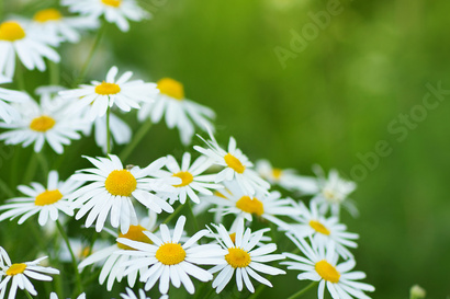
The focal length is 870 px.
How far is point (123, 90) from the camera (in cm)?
36.1
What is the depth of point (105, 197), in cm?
32.2
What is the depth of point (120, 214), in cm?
31.8
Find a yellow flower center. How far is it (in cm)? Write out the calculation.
Location: (134, 237)
Edge pixels: (116, 243), (146, 229)
Apparent size = √((146 - 116)² + (243 - 229)²) = 33 px
True size ≈ 1.2 cm
Depth = focal length × true size / apparent size = 870 × 1.2 / 33 = 31.6 cm
